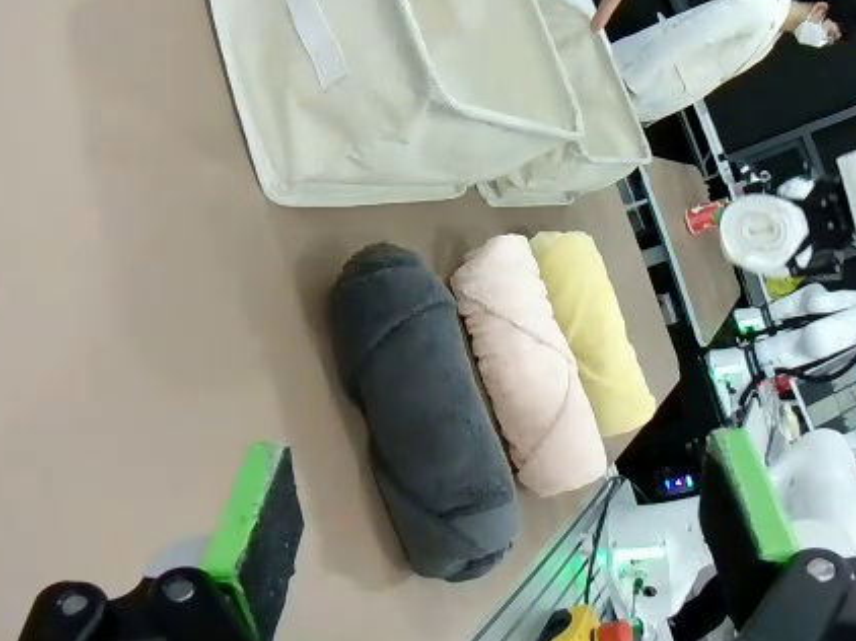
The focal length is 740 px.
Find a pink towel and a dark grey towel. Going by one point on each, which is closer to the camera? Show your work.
Pink towel: pixel (520, 345), depth ≈ 58.2 cm
Dark grey towel: pixel (443, 477), depth ≈ 41.4 cm
Depths: 41.4 < 58.2
Answer: dark grey towel
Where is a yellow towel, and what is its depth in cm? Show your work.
Pixel: (587, 311)
Opposite edges: (558, 233), (631, 428)
Apparent span = √((631 - 558)² + (428 - 233)²) = 208 px
Actual span ≈ 21.3 cm
Distance = focal length · actual span / apparent span = 740 · 21.3 / 208 = 75.8 cm
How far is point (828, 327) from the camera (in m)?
2.00
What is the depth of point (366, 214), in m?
0.54
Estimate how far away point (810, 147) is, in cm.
437.5
